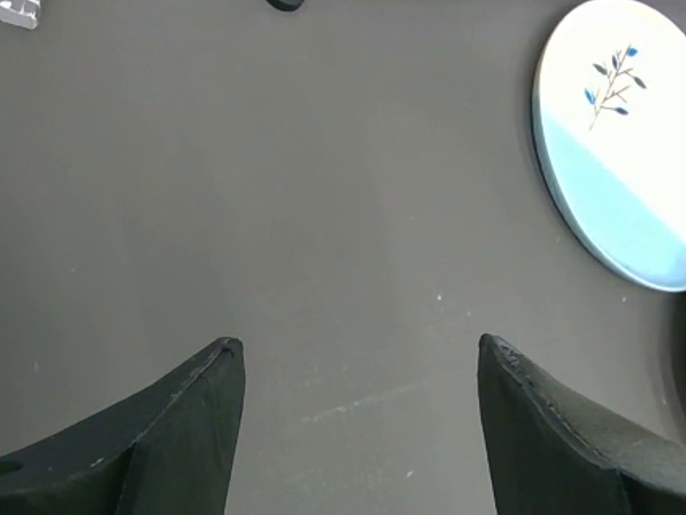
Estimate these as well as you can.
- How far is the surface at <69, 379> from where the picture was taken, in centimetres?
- 24.9 cm
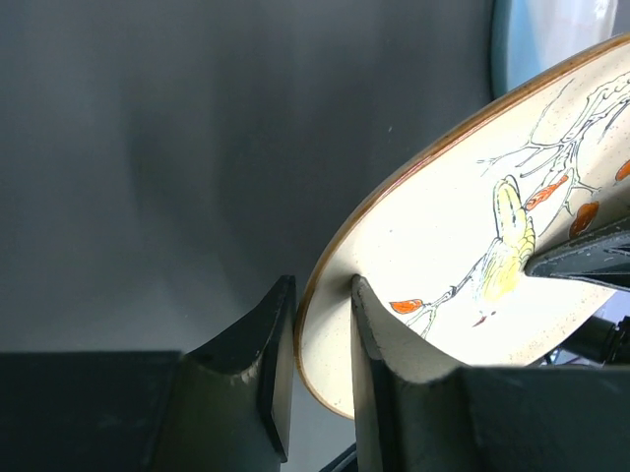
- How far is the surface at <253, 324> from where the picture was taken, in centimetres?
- 9.6 cm
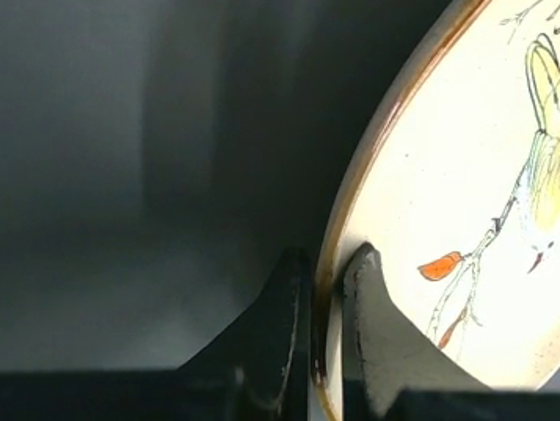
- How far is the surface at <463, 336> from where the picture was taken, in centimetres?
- 21.6 cm
